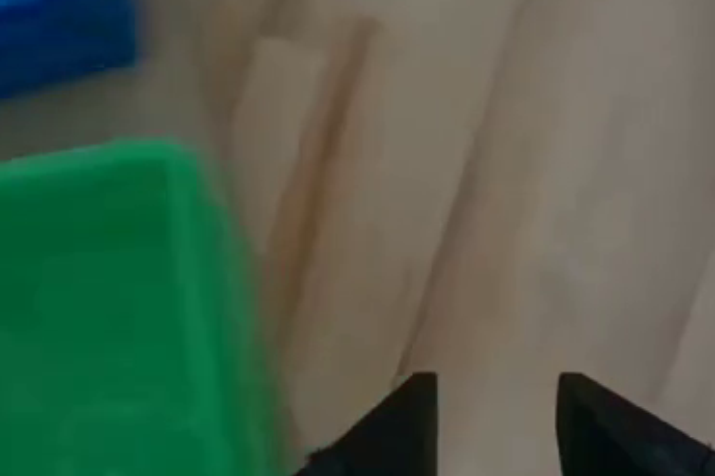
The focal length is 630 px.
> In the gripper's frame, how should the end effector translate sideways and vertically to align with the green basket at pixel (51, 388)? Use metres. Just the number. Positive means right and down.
(-0.230, 0.109)
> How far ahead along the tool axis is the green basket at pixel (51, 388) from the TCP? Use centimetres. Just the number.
20.8
